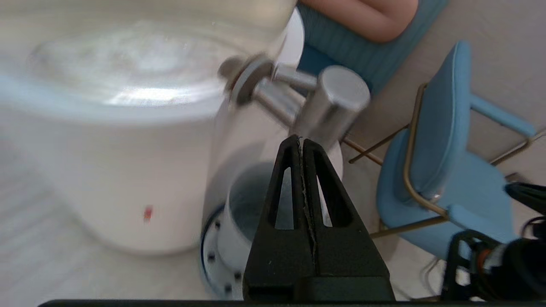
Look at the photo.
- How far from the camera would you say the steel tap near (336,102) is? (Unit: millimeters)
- 130 mm from the camera.
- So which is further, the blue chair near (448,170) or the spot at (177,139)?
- The blue chair near (448,170) is the more distant one.
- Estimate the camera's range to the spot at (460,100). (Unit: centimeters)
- About 60.7 cm from the camera.
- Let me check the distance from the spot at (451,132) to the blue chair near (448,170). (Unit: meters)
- I get 0.084 m.
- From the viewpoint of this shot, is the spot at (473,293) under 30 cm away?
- No.
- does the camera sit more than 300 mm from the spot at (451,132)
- Yes.
